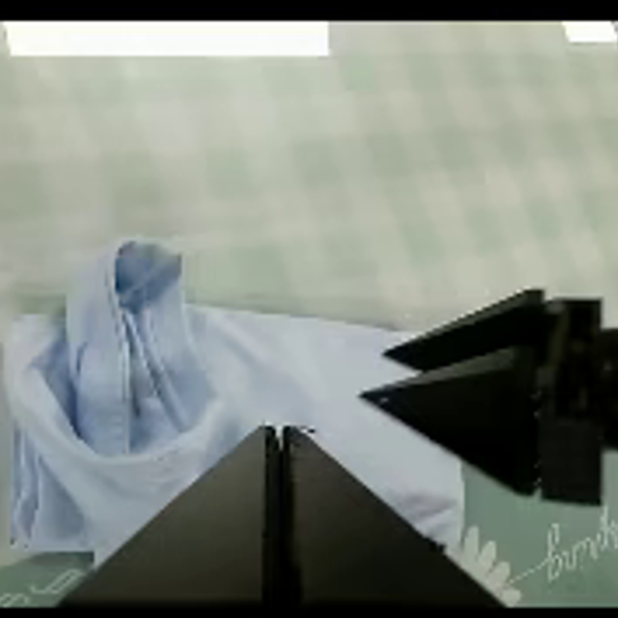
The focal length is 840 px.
Q: depth of point (494, 260)
A: 71.9 centimeters
Q: Of point (277, 200) and point (556, 85), which has the smaller depth?
A: point (277, 200)
Q: depth from camera for point (36, 462)
A: 46.8 centimeters
Q: what is distance of point (563, 246) to the camera
A: 77.3 centimeters
Q: How far back from the lens is point (410, 455)?
A: 60.9 centimeters
Q: Looking at this photo, what's the depth of point (535, 92)?
A: 82.5 centimeters
